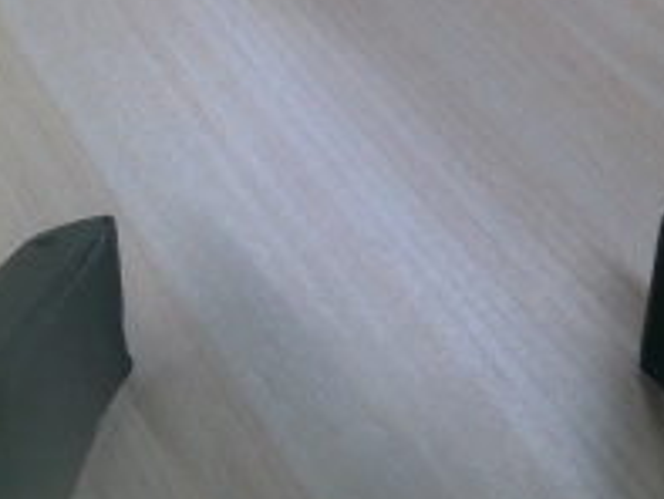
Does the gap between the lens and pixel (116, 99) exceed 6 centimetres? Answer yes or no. Yes.
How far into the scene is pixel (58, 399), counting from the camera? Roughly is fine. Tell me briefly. From the lens, pixel (58, 399) is about 7 centimetres away.
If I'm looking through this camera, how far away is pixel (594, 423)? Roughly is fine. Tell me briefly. From the viewpoint of this photo, pixel (594, 423) is 10 centimetres away.
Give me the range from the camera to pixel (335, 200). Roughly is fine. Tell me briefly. Pixel (335, 200) has a depth from the camera of 12 centimetres.
